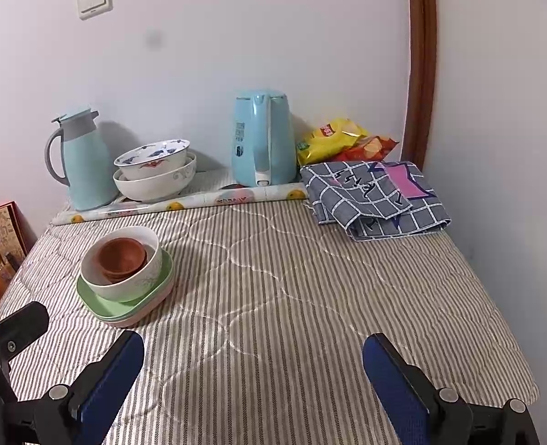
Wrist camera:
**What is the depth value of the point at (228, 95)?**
about 63.1 cm

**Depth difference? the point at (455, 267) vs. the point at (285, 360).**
about 12.2 cm

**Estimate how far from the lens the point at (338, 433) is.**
about 21.7 cm

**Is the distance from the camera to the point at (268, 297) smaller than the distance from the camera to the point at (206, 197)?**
yes

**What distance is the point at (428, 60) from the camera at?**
about 56.5 cm

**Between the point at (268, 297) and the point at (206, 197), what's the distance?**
about 26.8 cm

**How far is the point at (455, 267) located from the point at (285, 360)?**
about 34.0 cm

